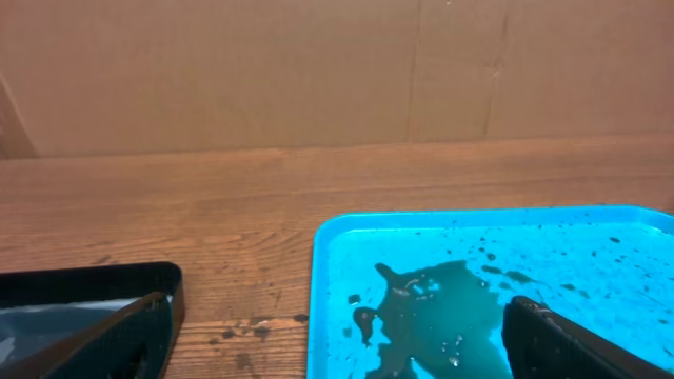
Q: Compute the lateral displacement of the tray at column 579, row 257 from the center of the fingertips. (in millimeters)
A: right 248 mm
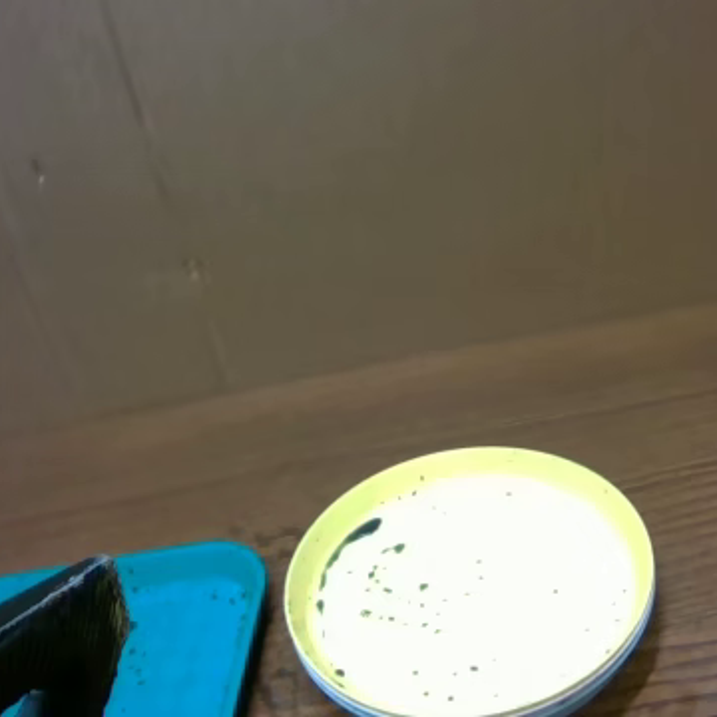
Q: Compute the lateral displacement of the yellow-green plate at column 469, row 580 from the center of the fingertips. (in millimeters)
A: right 19 mm
